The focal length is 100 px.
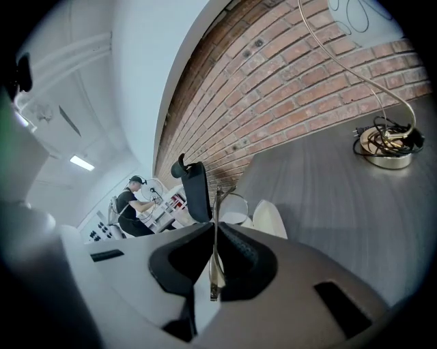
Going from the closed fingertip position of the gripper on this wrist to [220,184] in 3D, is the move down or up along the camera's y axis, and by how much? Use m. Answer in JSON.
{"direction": "down", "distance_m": 0.100}

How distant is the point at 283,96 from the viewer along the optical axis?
1.115 feet

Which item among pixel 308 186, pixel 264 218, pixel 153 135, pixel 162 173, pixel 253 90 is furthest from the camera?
pixel 162 173

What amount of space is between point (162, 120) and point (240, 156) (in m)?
0.81

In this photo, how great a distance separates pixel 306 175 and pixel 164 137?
1454 millimetres

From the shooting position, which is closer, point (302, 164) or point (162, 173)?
point (302, 164)

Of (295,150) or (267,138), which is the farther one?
(267,138)

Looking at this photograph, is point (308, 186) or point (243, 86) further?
point (243, 86)

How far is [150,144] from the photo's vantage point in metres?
1.33

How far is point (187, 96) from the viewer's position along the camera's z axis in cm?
62.4

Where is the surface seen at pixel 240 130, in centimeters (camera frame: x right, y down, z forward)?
(13.8, -24.6, 58.1)

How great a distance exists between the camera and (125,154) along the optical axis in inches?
134.43

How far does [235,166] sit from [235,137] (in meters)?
0.24

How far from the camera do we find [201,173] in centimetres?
74.8

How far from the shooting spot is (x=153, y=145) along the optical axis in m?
1.27

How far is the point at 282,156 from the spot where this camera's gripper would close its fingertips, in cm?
41.2

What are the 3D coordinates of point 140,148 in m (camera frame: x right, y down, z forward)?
(-1.782, -0.524, 2.010)

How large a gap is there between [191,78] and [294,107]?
0.61m

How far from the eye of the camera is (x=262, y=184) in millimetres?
339

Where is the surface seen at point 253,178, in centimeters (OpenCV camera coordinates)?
(14.6, 3.0, 40.9)

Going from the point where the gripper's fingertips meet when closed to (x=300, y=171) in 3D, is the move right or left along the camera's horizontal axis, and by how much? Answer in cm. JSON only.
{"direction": "right", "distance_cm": 25.4}

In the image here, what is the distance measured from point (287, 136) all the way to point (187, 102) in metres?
0.70

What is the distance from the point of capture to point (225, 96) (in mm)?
489

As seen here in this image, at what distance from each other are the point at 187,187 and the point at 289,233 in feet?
3.23

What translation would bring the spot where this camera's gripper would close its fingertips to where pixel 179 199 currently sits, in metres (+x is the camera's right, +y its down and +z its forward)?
(-0.771, 0.513, 1.863)

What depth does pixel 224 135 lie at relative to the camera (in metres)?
0.67

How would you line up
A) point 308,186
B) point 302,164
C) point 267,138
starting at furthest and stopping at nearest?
point 267,138 → point 302,164 → point 308,186
